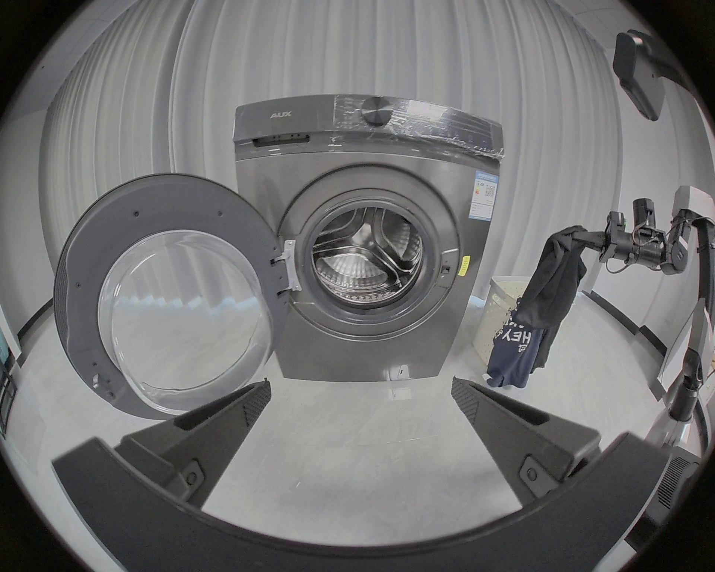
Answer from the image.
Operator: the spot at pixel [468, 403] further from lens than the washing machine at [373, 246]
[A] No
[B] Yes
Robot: A
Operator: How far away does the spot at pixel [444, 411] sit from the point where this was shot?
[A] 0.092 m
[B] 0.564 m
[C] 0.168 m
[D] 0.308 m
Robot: B
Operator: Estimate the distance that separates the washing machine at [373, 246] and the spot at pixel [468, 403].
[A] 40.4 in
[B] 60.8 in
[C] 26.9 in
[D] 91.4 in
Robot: C
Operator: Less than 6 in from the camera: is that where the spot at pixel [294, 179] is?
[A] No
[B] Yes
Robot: A
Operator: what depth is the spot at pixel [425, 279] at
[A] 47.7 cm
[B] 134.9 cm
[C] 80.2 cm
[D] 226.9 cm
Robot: A
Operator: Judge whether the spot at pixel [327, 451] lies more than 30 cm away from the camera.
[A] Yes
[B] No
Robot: A
